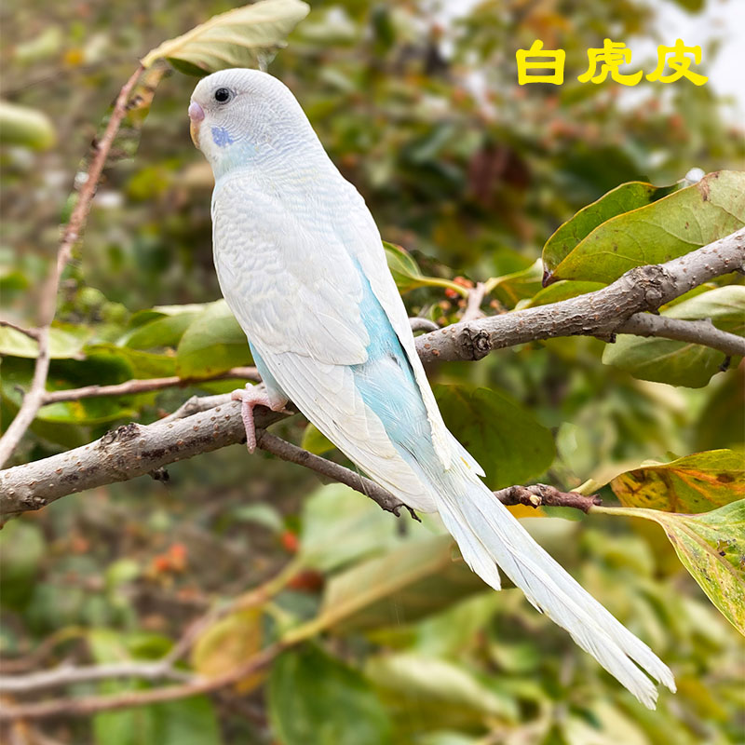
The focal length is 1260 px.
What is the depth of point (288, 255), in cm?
31.3
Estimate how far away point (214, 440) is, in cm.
28.7
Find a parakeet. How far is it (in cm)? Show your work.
Position in the image: (360, 348)
Opposite edges: (193, 97), (644, 702)
Size in pixels = sqrt((644 - 193)^2 + (702 - 97)^2) = 755 px
Actual size: about 18.0 cm
Depth = focal length * actual size / size in pixels = 1260 * 18.0 / 755 = 30.0 cm
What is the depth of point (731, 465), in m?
0.290
